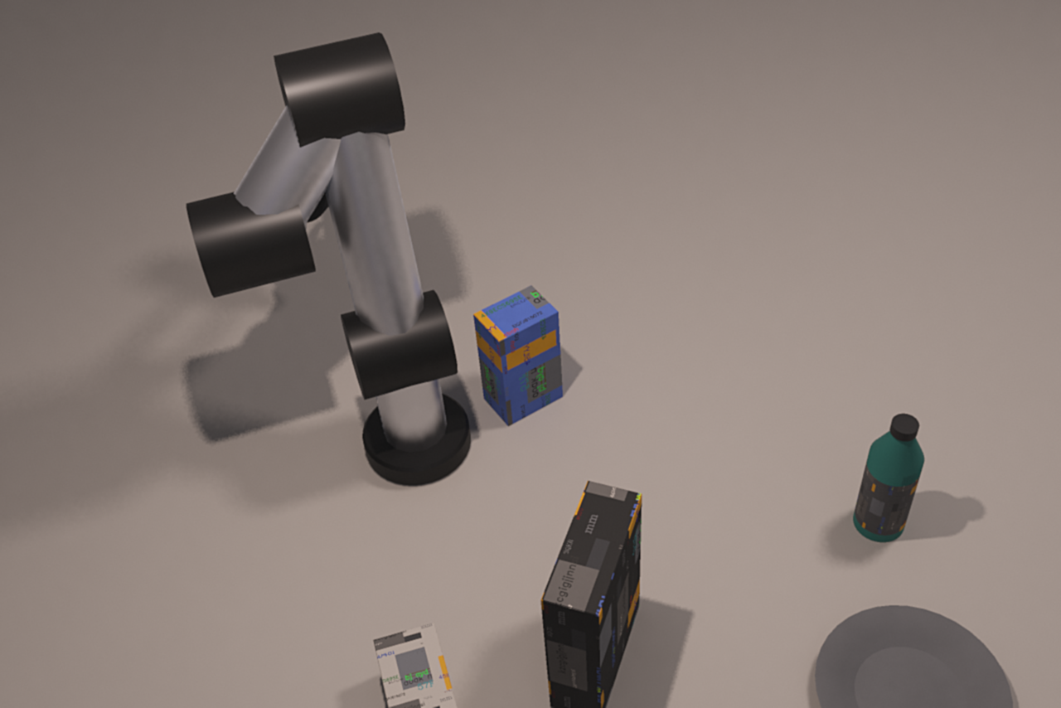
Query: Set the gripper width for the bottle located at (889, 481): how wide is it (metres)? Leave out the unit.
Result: 0.06
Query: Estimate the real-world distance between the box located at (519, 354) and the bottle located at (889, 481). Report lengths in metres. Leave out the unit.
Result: 0.47
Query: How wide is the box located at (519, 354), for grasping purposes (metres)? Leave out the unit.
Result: 0.10
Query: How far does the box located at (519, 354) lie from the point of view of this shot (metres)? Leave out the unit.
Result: 1.48
